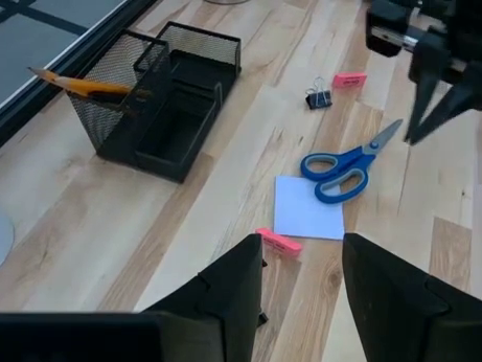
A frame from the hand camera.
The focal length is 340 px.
What's the sideways correction so the jaws line up with the black binder clip at column 319, row 95, in centimeters?
right 5.1
so is the blue-handled scissors at column 349, row 162 left of the tool tip or what
Yes or no?
no
If we only count the gripper's forward direction, how far is the black binder clip at column 319, row 95 from the fingertips, in centimeters? Digits only.
38.6
